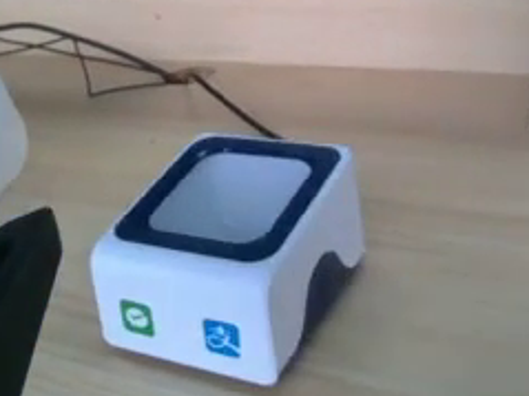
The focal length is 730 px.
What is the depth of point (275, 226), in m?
0.288
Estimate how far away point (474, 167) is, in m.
0.430
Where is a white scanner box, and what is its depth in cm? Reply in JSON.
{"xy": [229, 259], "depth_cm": 27.7}
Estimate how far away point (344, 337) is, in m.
0.310
